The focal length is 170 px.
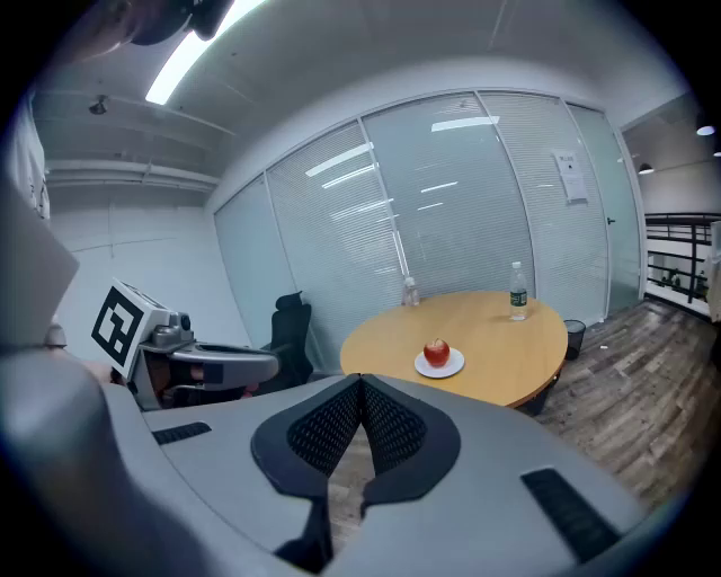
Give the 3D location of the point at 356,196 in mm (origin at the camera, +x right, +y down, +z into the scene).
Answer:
(-40, -755, 1284)

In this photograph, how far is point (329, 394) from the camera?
80 mm

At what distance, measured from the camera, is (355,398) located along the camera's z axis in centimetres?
9.5

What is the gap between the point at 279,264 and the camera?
1.61 metres

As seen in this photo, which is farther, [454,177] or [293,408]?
[454,177]

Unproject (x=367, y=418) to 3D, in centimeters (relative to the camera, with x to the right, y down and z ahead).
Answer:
(0.4, 8.0, 9.1)

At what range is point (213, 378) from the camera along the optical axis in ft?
0.36

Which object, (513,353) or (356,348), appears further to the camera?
(356,348)

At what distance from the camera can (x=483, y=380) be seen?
350 mm

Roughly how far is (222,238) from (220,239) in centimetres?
5.7

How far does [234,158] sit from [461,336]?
2.81 m

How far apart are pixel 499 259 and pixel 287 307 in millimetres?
1843

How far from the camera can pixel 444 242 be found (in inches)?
46.69

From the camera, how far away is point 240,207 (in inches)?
63.95

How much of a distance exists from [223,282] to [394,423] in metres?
2.52

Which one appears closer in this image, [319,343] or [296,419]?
[296,419]

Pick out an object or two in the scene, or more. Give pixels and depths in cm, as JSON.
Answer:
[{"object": "apple", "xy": [437, 353], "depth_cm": 44.5}]

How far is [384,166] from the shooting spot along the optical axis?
117.4cm
